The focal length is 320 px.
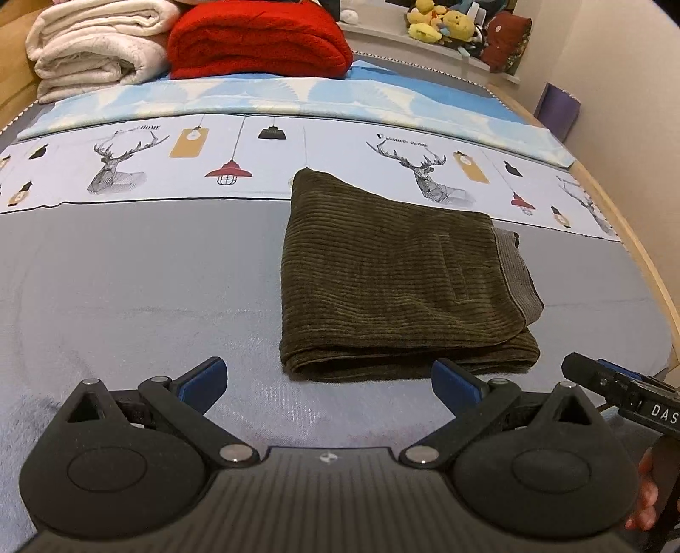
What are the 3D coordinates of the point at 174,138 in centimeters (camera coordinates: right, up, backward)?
(-33.2, 30.3, -55.2)

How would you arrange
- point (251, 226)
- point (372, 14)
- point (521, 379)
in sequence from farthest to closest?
point (372, 14)
point (251, 226)
point (521, 379)

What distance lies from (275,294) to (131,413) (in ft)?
0.969

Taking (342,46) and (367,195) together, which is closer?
(367,195)

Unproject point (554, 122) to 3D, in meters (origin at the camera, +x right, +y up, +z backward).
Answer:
(1.069, 0.782, -1.112)

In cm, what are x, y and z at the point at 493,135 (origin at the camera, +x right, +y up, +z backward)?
(50.8, 47.0, -83.9)

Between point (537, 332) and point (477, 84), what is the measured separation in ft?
4.802

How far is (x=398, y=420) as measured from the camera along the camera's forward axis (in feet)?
0.992

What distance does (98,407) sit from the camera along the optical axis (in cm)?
7.1

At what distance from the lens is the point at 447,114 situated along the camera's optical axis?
2.829 feet

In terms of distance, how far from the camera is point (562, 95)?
3.326 ft

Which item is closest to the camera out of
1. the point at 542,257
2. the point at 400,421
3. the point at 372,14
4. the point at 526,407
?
the point at 526,407

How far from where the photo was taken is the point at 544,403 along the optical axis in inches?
3.00

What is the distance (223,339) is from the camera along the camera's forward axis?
32.7 cm

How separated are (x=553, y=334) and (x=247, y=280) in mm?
457

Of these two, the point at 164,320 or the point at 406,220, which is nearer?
the point at 164,320

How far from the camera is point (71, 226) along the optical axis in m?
0.376

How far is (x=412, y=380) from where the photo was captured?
331mm

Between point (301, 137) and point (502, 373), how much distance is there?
22.26 inches

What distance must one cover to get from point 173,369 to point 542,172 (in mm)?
1031

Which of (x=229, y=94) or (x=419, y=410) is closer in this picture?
(x=419, y=410)

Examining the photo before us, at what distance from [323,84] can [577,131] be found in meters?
1.281

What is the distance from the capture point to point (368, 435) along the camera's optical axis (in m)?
0.290
